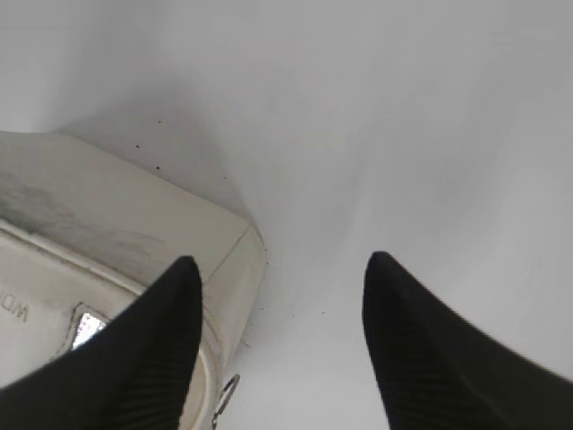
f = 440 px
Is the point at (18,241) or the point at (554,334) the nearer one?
point at (18,241)

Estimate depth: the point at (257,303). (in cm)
30.4

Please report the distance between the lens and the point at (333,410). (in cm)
30.8

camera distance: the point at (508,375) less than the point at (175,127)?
yes

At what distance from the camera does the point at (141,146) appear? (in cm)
29.8

